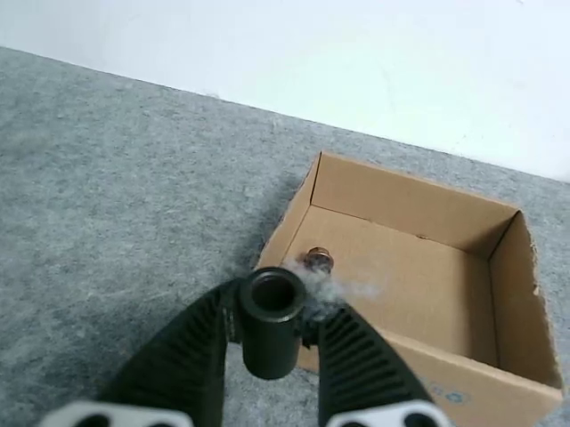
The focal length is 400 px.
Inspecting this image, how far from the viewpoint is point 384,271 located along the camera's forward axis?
0.290 m

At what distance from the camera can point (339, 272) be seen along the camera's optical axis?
283 millimetres

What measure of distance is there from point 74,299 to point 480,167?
1.332 feet

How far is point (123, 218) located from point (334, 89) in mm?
266

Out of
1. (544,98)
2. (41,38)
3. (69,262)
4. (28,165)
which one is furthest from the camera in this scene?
(41,38)

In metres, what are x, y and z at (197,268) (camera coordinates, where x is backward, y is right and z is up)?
(-0.268, -0.066, -0.036)

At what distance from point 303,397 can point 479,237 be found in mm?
189

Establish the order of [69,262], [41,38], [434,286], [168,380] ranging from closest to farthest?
[168,380]
[69,262]
[434,286]
[41,38]

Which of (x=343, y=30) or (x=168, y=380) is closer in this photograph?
(x=168, y=380)

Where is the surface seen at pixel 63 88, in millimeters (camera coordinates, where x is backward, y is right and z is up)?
(-440, -253, 138)

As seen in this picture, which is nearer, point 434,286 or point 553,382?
point 553,382

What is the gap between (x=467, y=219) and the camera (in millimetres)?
305

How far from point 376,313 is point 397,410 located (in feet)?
0.626

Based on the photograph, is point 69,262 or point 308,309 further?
point 69,262

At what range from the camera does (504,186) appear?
16.51 inches

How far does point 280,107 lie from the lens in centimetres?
46.8

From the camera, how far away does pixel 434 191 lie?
0.985 feet

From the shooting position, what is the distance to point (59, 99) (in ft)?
1.381

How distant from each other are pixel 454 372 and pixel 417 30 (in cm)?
33.1

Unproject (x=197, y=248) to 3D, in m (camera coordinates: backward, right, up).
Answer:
(-0.283, -0.069, -0.024)

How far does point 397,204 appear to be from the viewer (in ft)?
1.034

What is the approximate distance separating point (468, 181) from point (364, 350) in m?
0.367

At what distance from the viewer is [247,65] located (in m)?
0.449
